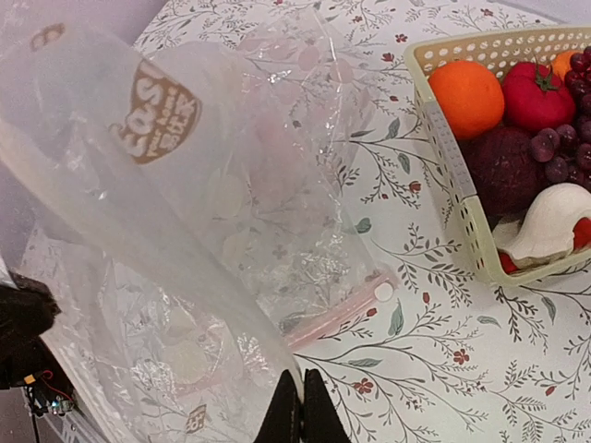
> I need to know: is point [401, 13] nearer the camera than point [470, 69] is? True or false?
false
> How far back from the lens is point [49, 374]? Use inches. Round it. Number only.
12
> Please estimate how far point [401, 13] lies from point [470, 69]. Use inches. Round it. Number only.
8
